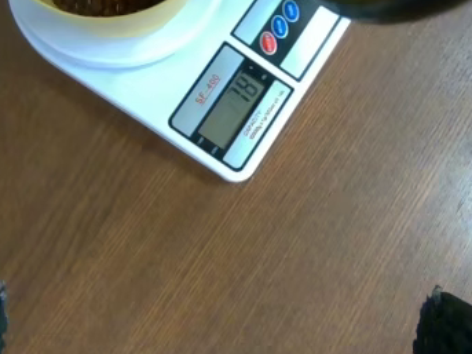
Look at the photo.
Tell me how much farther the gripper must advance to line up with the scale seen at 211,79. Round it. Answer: 0.21 meters.
